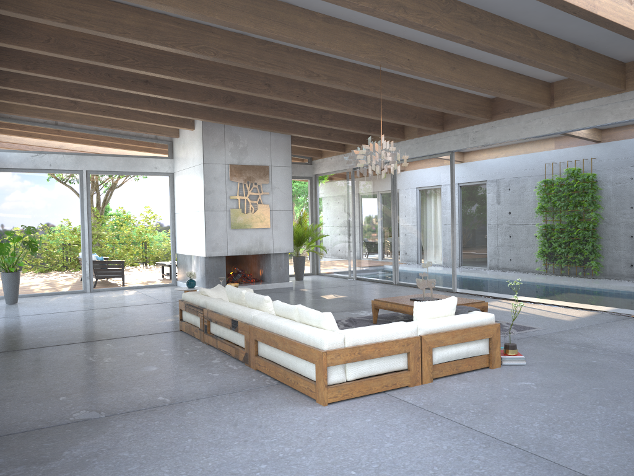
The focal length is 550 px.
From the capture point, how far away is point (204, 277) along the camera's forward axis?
37.6 ft

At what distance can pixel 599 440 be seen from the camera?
11.3 ft

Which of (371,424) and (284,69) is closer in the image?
(371,424)

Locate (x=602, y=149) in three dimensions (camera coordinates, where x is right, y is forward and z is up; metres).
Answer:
(6.41, 12.35, 1.98)

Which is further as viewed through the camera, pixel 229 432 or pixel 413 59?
pixel 413 59

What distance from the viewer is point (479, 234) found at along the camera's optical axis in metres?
15.6

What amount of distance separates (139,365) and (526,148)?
38.7 ft

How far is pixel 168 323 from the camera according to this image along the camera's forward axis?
7.93m

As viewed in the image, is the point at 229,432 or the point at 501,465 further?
the point at 229,432

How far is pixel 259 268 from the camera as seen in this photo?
12.7 meters

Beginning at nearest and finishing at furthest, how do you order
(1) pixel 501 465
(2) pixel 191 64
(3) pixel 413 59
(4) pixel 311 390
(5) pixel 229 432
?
(1) pixel 501 465
(5) pixel 229 432
(4) pixel 311 390
(3) pixel 413 59
(2) pixel 191 64

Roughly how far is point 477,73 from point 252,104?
3989mm

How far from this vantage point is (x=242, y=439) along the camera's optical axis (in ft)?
11.8

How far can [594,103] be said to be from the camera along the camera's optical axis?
7.96 metres

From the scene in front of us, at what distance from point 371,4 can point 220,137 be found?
6.56 metres

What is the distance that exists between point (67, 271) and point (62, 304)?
1.89 meters

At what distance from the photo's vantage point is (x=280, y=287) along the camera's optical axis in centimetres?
1214

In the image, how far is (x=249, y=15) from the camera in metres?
5.96

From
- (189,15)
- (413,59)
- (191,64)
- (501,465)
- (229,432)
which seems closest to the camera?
(501,465)

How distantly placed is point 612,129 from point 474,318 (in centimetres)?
936

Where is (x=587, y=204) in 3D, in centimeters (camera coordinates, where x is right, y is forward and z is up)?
(615, 1249, 75)

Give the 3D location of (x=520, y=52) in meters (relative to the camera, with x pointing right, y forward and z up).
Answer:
(2.39, 6.45, 2.17)

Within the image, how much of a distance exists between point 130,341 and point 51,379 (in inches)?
64.3
